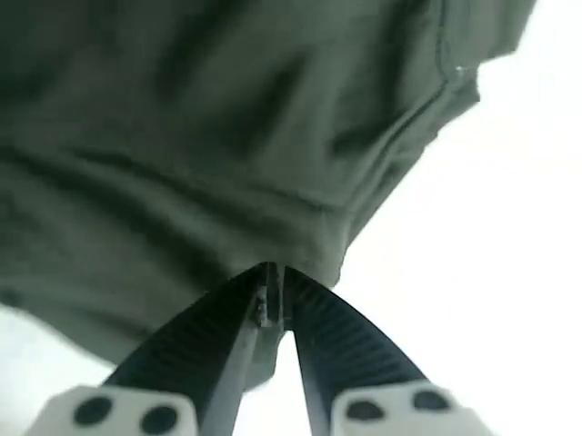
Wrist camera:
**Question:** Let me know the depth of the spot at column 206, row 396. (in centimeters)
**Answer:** 7.9 cm

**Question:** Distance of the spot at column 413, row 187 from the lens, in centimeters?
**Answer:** 15.1 cm

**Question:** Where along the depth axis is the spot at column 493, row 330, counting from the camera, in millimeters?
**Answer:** 175 mm

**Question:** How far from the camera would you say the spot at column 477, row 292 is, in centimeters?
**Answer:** 16.8 cm

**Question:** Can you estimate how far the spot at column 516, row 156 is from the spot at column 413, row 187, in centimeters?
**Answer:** 3.8 cm

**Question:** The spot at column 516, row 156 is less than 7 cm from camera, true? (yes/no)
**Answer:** no

